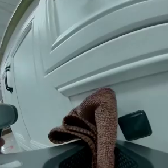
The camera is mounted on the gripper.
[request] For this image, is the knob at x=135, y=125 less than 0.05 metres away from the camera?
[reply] No
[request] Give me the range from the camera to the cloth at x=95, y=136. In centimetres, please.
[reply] 7.5 centimetres
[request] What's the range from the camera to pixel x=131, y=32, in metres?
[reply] 0.076 metres
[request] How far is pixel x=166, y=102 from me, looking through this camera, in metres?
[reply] 0.062 metres
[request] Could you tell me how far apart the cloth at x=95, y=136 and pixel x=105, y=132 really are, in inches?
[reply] 0.6 inches
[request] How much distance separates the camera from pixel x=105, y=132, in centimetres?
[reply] 6.7 centimetres
